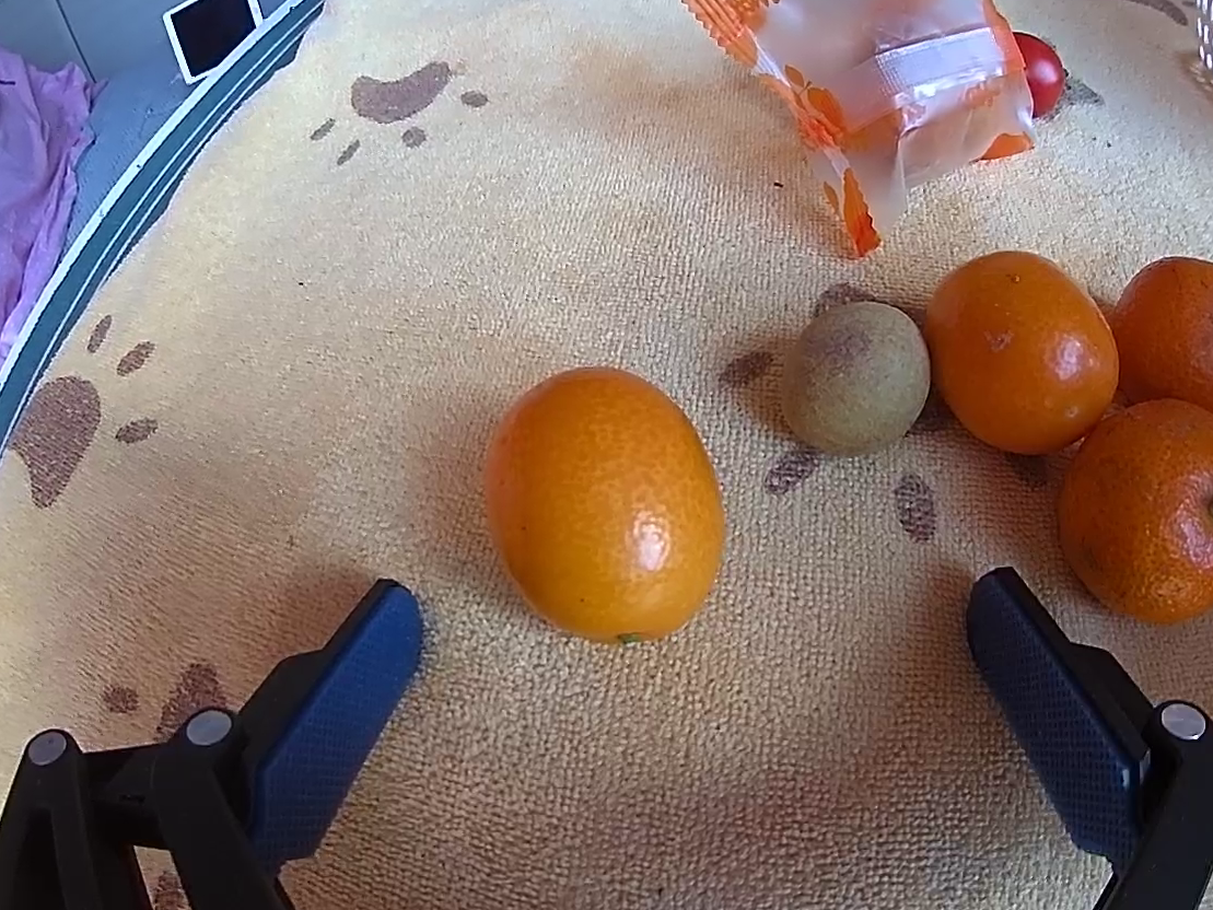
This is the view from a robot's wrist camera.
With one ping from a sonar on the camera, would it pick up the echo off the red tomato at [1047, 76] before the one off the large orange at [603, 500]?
no
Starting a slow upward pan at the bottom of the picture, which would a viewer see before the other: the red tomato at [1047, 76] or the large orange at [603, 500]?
the large orange
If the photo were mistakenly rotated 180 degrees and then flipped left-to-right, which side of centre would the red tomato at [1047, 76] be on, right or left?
right
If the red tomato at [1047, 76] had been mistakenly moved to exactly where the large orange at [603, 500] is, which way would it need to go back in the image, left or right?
right
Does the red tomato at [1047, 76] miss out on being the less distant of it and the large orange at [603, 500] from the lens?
yes
